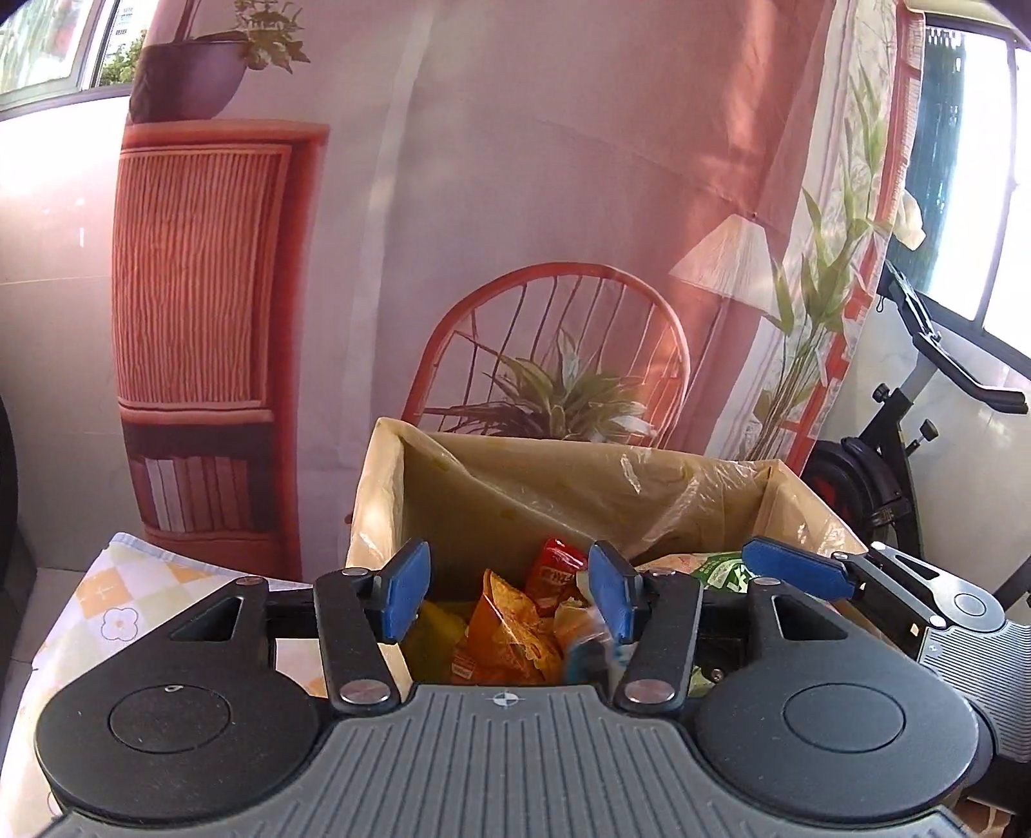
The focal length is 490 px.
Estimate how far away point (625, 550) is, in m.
0.323
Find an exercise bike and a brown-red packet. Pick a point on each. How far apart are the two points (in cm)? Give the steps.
Exercise bike: pixel (861, 476), depth ≈ 99.9 cm
Brown-red packet: pixel (553, 574), depth ≈ 29.3 cm
Offset across the image ≈ 88.4 cm
Depth offset = 99.9 - 29.3 = 70.6 cm
Total distance = √(offset across the image² + depth offset²) = √(88.4² + 70.6²) = 113.1 cm
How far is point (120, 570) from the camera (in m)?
0.345
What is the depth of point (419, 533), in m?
0.299
